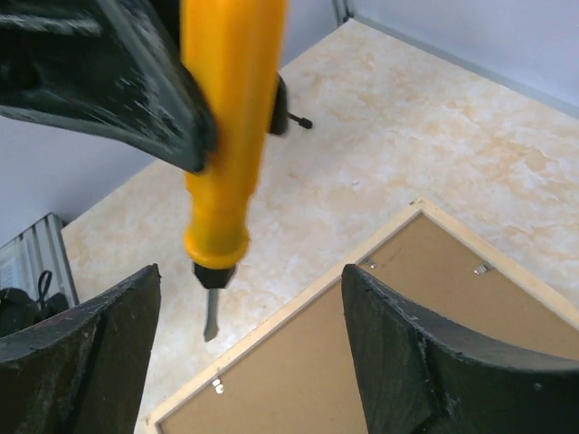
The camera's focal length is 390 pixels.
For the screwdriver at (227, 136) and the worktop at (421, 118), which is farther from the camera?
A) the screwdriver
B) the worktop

B

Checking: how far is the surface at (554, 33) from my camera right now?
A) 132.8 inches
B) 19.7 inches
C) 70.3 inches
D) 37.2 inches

B

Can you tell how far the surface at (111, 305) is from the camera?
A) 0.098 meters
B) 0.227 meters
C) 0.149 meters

A

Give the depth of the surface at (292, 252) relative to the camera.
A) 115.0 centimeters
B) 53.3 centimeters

B

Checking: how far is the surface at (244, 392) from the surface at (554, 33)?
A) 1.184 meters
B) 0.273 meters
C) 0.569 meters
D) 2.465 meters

C

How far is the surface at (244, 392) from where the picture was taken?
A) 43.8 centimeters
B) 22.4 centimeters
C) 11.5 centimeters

A

